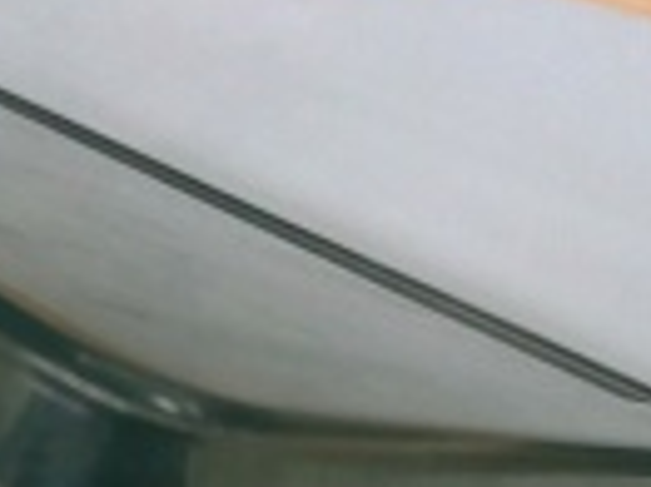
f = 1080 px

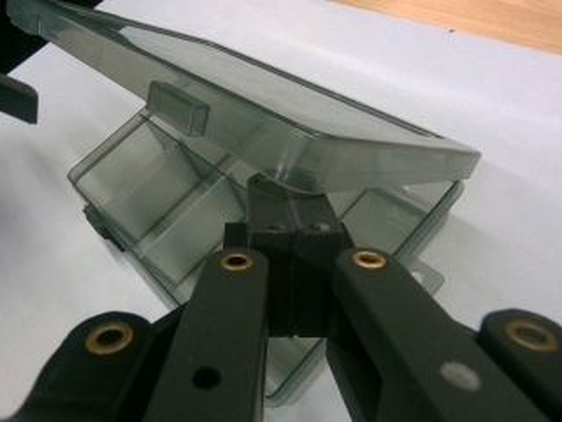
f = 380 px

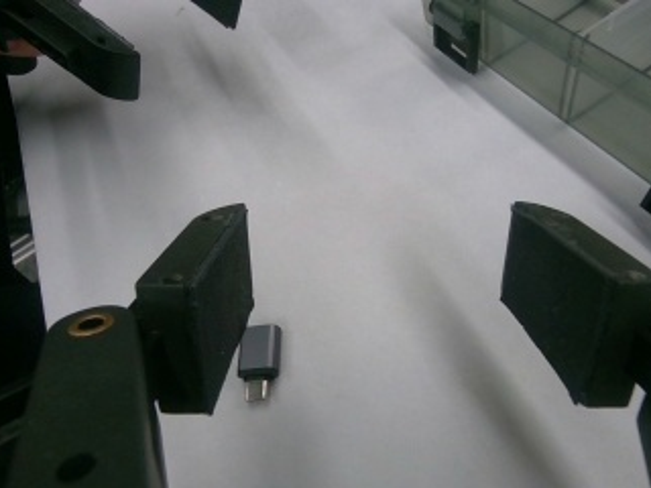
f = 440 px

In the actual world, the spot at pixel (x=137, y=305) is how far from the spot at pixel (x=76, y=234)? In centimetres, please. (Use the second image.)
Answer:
Just about 8.4 centimeters.
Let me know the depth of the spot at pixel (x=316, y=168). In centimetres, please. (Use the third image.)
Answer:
About 20.0 centimeters.
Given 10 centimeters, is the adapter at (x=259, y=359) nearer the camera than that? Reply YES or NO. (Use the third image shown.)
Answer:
NO.
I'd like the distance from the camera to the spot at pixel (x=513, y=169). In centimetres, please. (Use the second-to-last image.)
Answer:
21.8 centimeters.
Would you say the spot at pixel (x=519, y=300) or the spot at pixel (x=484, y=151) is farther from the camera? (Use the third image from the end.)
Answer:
I think the spot at pixel (x=484, y=151).
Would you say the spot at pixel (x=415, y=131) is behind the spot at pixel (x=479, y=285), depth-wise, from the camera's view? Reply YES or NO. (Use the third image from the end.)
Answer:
YES.
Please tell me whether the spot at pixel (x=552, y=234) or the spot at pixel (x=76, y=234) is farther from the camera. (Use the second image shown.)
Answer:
The spot at pixel (x=76, y=234) sits farther back.
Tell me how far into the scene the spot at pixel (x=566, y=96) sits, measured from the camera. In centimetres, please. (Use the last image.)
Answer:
Its depth is about 15.9 centimeters.
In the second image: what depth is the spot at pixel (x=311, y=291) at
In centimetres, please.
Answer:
8.4 centimeters from the camera.
